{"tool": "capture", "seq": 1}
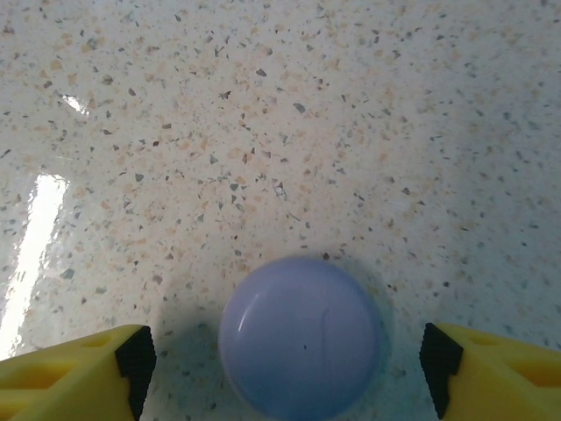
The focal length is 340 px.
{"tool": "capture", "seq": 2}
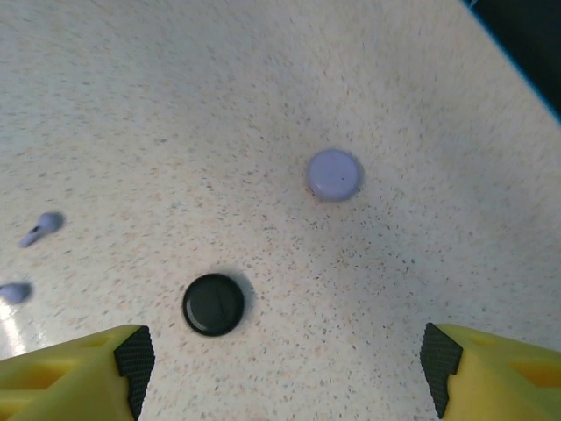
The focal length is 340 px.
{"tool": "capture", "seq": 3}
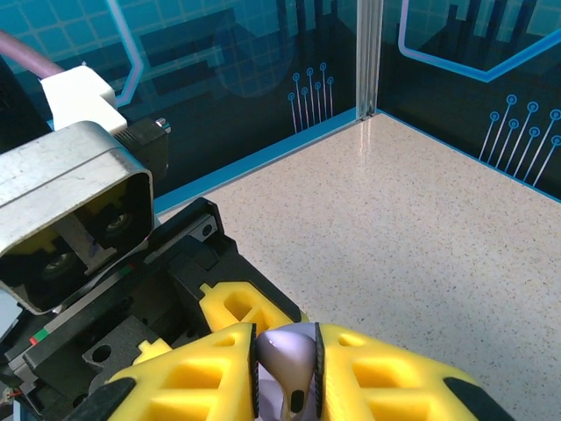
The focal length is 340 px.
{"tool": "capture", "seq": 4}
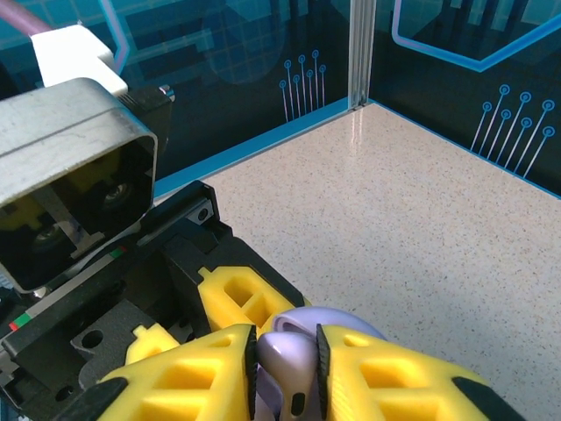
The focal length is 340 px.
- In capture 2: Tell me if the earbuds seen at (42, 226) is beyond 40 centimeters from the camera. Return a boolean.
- false
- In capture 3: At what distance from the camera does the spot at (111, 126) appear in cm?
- approx. 10.4 centimeters
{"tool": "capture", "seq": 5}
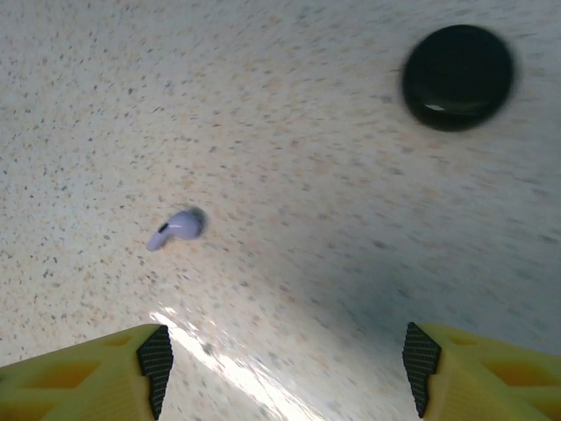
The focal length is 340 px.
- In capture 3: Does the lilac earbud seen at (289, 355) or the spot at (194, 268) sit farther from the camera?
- the spot at (194, 268)
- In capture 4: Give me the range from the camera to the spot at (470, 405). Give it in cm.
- approx. 5.4 centimeters
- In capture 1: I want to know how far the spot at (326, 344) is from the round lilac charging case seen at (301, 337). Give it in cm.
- approx. 0.8 centimeters
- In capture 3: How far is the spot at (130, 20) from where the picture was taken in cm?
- approx. 54.1 centimeters
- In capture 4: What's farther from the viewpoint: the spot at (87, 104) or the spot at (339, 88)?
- the spot at (339, 88)
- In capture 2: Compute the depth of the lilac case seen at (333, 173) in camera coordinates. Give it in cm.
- approx. 32.2 centimeters
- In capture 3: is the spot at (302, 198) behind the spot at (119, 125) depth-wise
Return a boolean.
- true
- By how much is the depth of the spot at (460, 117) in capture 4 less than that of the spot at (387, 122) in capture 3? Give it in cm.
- 13.3 centimeters
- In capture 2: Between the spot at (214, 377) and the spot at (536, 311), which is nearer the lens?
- the spot at (214, 377)
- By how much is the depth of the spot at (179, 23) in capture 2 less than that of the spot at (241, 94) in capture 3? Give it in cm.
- 35.9 centimeters
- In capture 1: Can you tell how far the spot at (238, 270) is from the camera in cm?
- approx. 11.7 centimeters
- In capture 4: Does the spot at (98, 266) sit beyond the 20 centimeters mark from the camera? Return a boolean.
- false
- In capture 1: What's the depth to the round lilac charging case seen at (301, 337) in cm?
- approx. 9.9 centimeters
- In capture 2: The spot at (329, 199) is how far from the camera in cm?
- approx. 32.0 centimeters
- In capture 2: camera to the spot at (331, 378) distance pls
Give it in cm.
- approx. 27.8 centimeters
